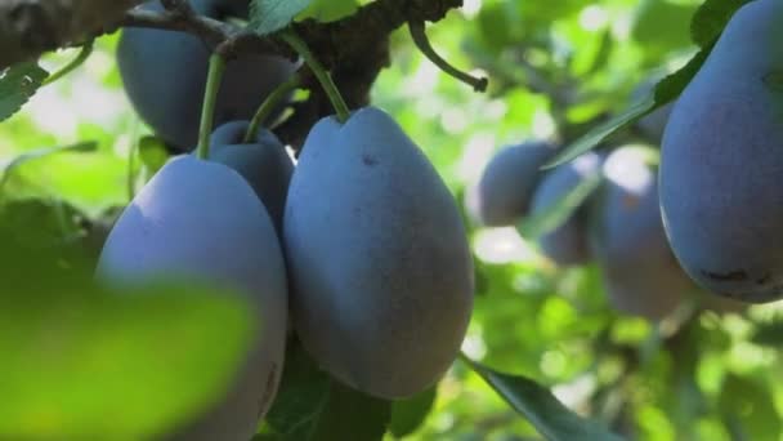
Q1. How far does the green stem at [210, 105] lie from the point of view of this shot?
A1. about 0.335 m

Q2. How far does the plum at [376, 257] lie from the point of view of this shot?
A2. about 0.311 m

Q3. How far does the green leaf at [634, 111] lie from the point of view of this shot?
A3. about 0.343 m

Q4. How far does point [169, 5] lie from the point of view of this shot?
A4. about 0.351 m

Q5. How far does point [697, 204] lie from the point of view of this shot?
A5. about 0.305 m

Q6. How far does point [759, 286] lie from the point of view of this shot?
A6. about 0.309 m

